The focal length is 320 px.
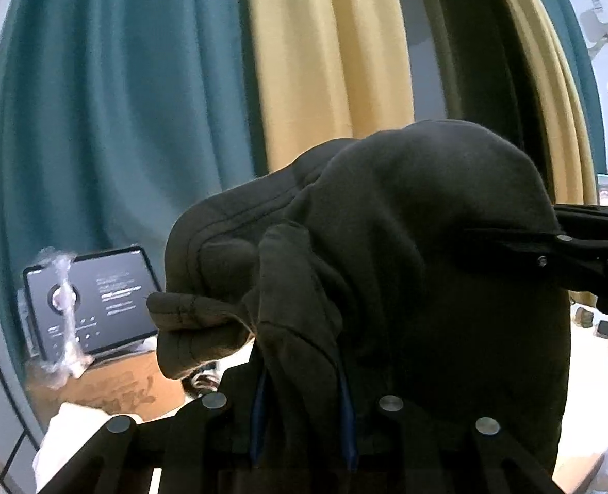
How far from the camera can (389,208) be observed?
0.356ft

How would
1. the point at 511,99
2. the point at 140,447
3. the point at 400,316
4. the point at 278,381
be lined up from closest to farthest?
the point at 140,447, the point at 278,381, the point at 400,316, the point at 511,99

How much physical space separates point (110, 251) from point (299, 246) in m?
0.49

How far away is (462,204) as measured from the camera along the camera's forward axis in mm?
102

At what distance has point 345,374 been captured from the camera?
3.28 inches

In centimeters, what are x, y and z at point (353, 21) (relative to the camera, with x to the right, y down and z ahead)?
(11.5, -52.9, 60.1)

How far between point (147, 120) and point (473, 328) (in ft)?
1.86

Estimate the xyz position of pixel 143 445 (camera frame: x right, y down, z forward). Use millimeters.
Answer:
(-40, 49, 60)

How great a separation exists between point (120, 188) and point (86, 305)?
212 mm

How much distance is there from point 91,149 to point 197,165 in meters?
0.21

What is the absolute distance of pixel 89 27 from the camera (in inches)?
15.05

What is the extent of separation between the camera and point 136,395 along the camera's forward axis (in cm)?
40.0

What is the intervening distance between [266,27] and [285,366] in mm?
660

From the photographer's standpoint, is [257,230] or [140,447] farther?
[257,230]

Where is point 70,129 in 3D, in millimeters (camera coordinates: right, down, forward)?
(-429, -223, 440)

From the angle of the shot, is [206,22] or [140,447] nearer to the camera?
[140,447]

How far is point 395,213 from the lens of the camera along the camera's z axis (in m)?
0.11

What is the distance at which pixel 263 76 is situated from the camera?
55.6cm

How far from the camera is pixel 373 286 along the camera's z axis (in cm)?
10.2

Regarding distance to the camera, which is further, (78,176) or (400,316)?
(78,176)

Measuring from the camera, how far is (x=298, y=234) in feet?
0.36

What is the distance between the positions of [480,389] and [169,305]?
12.2cm

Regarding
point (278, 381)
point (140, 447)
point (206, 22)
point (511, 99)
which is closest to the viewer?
point (140, 447)
